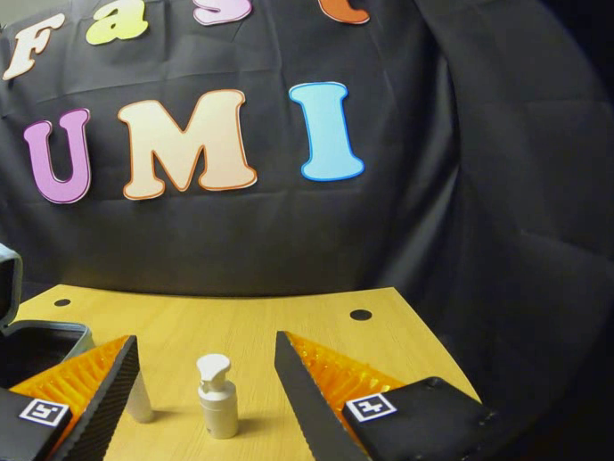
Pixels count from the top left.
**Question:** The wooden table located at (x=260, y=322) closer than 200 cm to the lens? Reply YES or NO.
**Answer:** YES

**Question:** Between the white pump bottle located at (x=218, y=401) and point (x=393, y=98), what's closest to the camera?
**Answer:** white pump bottle located at (x=218, y=401)

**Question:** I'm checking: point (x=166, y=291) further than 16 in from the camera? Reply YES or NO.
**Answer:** YES

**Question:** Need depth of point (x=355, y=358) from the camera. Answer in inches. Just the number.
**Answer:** 21

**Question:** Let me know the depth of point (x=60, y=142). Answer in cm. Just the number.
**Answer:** 61

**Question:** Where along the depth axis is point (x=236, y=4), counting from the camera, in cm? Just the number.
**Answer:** 72

